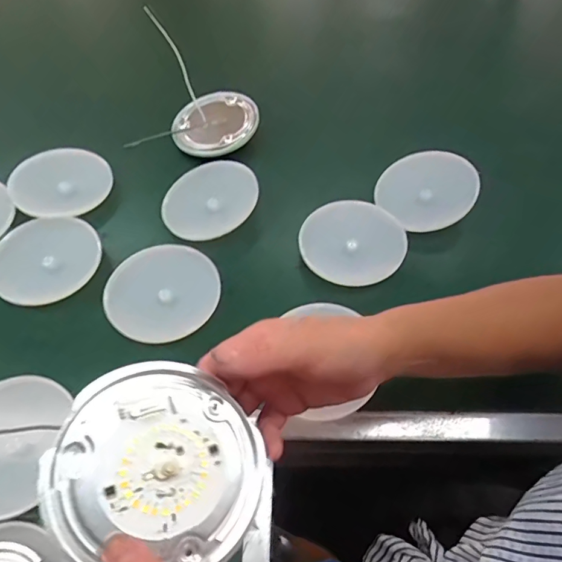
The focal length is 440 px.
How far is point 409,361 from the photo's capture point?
0.928 feet

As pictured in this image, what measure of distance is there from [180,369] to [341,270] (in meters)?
0.257

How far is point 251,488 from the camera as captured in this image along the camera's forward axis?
23.4 centimetres

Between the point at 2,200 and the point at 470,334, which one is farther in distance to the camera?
the point at 2,200

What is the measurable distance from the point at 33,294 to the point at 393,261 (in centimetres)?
37.5

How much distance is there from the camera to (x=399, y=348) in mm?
270

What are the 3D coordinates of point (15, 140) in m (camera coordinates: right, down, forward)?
(-0.889, -0.462, 1.567)

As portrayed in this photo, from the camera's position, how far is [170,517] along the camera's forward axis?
0.683 feet

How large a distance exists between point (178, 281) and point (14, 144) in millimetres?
1436

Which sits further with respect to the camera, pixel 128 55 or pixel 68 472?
pixel 128 55

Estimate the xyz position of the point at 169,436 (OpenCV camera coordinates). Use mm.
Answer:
(-58, 81, 225)

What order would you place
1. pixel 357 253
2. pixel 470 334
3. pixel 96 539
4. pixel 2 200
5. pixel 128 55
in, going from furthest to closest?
pixel 128 55 > pixel 2 200 > pixel 357 253 > pixel 470 334 > pixel 96 539

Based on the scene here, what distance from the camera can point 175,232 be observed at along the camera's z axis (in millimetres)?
503

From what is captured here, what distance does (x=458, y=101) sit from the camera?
96.4cm

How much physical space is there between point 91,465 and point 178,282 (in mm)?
270

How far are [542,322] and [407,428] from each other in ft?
0.456

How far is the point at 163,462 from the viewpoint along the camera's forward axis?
0.714 ft

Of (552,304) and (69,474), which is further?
(552,304)

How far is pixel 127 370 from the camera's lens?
9.11 inches

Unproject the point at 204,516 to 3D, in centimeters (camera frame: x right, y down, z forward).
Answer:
(-3.9, 12.0, 21.6)

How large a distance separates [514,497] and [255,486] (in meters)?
0.219

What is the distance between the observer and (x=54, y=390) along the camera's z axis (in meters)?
0.372

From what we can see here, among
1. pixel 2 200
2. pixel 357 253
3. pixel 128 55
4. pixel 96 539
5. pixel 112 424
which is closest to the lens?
pixel 96 539
